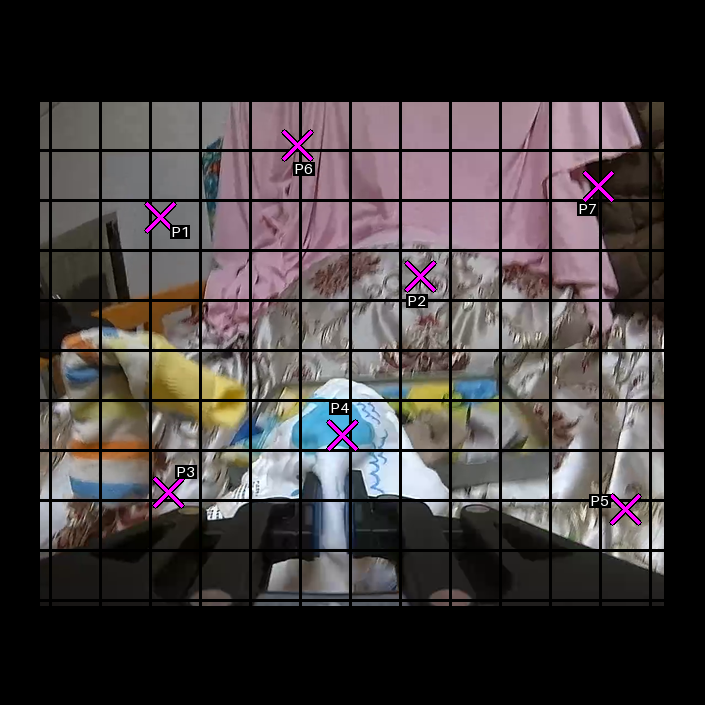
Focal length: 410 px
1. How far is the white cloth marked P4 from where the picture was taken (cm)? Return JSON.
{"value_cm": 13.8}
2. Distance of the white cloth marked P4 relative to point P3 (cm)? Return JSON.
{"value_cm": 34.9}
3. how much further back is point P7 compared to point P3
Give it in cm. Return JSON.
{"value_cm": 30.3}
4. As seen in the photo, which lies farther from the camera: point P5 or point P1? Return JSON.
{"value": "point P1"}
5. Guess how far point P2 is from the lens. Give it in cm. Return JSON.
{"value_cm": 76.8}
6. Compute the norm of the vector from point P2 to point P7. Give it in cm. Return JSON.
{"value_cm": 45.2}
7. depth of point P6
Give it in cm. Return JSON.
{"value_cm": 114.4}
